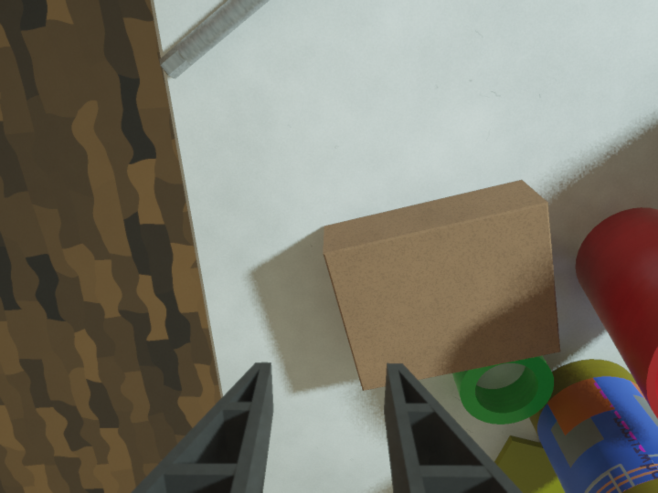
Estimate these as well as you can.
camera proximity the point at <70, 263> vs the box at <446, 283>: the box at <446, 283>
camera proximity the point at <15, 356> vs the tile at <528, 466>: the tile at <528, 466>
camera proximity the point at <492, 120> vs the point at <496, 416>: the point at <492, 120>
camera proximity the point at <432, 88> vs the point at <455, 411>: the point at <432, 88>
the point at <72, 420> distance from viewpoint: 1298 mm
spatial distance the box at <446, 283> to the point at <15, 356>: 1296 mm
